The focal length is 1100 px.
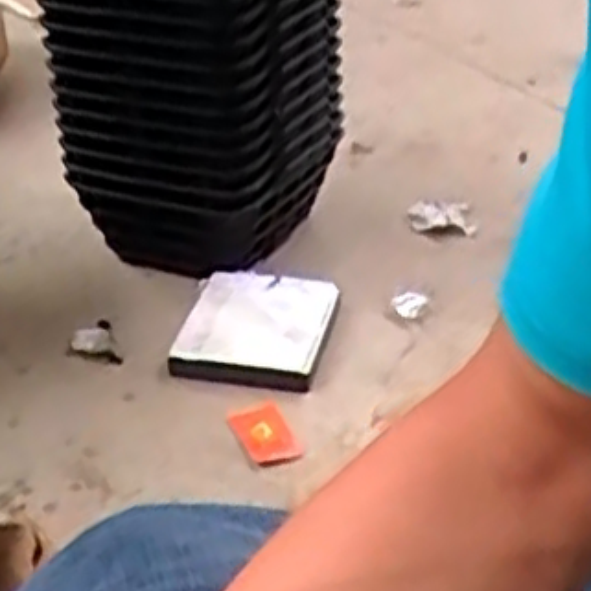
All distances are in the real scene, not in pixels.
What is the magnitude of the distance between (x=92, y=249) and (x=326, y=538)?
3.753ft

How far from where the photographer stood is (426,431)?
1.277 ft

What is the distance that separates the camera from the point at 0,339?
1240 mm

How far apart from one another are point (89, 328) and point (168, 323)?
93 millimetres

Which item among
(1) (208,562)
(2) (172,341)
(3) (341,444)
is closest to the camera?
(1) (208,562)

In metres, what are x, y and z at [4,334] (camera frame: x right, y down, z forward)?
(-0.334, 0.045, 1.252)

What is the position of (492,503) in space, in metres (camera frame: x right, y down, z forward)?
(0.067, 0.071, 0.370)

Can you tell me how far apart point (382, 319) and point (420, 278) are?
11.9 cm

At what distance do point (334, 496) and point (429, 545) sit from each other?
41 mm

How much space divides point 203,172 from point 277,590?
93.1 cm

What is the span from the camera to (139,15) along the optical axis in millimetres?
1285

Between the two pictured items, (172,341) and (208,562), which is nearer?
(208,562)

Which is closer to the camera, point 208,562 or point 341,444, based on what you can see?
point 208,562

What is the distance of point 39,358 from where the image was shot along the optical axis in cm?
119.8

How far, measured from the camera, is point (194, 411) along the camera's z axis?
1.12 metres

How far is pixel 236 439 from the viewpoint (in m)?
1.08

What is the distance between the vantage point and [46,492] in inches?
39.36

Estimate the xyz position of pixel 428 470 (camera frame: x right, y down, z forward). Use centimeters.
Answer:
(4.5, 6.0, 37.4)

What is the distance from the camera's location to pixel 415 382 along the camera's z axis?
1.20m

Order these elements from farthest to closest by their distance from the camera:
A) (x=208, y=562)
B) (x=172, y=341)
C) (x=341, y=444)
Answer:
(x=172, y=341) → (x=341, y=444) → (x=208, y=562)

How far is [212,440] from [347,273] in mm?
361

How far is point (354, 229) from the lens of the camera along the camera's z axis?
150.8cm

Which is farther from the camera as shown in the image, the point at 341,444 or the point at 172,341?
the point at 172,341
